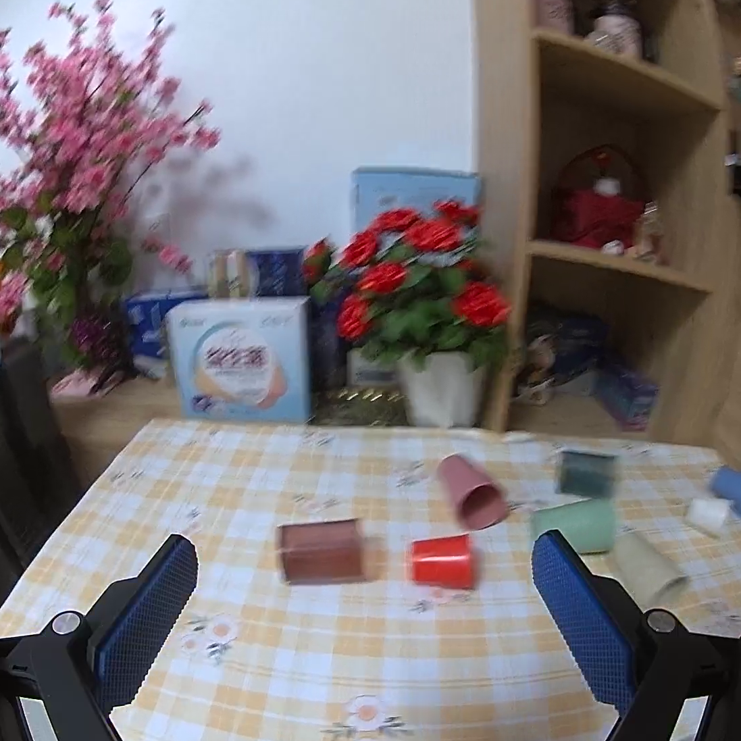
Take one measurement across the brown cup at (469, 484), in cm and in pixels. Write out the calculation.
Real size ≈ 11.1 cm
Endpoints: (456, 455), (490, 526)
Size in the image = √((490 − 456)² + (526 − 455)²) = 79 px
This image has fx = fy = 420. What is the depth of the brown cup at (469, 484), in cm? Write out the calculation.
Distance from the camera = focal length × real size / size in the image = 420 × 11.1 / 79 = 59.0 cm
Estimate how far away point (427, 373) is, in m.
0.697
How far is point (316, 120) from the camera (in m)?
0.803
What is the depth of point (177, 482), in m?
0.604
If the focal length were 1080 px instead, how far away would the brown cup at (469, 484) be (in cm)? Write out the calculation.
Distance from the camera = focal length × real size / size in the image = 1080 × 11.1 / 79 = 151.7 cm
